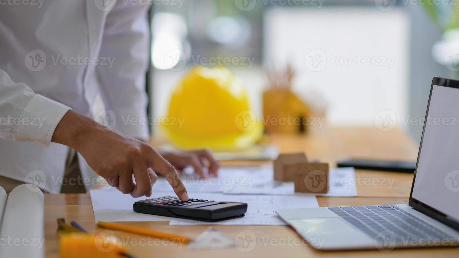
### Under 200 centimetres from the camera, the laptop keyboard? Reply YES or NO.
YES.

### Of the wooden block seen at (x=287, y=165) and the orange pencil, which one is farther from the camera?
The wooden block.

### Give the depth of the yellow hard hat relative to the camera. A rough figure will do.
144 centimetres.

